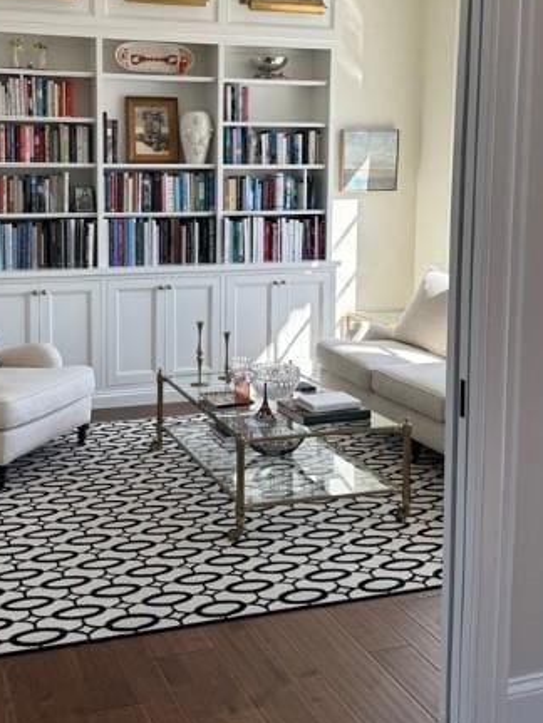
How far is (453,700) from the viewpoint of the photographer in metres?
2.59

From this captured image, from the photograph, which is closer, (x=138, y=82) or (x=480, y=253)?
(x=480, y=253)

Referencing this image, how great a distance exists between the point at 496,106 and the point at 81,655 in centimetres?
203

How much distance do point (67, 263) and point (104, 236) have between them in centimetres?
27

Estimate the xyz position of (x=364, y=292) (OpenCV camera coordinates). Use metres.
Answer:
(0.64, -0.49, 6.56)

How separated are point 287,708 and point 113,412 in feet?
10.0

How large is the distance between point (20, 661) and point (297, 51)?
4.41m

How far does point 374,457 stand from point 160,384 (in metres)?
1.17

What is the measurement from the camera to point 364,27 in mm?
6191

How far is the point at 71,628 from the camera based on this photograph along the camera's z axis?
3121 mm

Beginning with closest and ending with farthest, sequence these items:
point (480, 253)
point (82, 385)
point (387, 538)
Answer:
1. point (480, 253)
2. point (387, 538)
3. point (82, 385)

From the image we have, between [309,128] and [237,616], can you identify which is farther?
[309,128]

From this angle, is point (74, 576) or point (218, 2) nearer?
point (74, 576)

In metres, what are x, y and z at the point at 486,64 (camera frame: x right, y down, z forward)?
(0.52, -0.71, 2.22)

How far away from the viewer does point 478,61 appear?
2.25 meters

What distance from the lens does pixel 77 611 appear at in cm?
323

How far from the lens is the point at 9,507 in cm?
410

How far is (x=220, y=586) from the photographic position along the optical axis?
3.46 meters

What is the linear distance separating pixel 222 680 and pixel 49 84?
3.69 m

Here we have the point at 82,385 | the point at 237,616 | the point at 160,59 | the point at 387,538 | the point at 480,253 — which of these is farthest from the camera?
the point at 160,59

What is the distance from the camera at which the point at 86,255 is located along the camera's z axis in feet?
17.9

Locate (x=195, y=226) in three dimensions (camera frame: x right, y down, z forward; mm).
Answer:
(-473, -839, 5750)

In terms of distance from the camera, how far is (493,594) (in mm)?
2481
